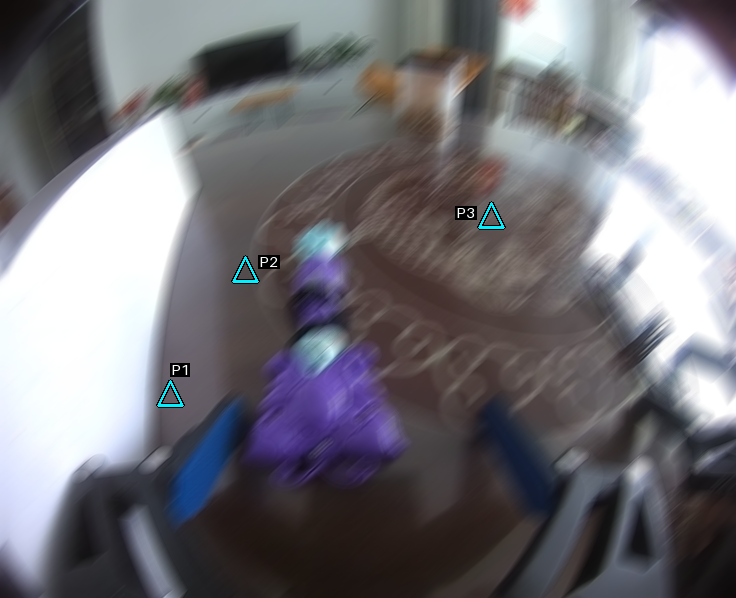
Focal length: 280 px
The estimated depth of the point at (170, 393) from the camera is 115 millimetres.
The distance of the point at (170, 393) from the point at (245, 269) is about 87 millimetres.
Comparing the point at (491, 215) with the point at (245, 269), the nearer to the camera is the point at (245, 269).
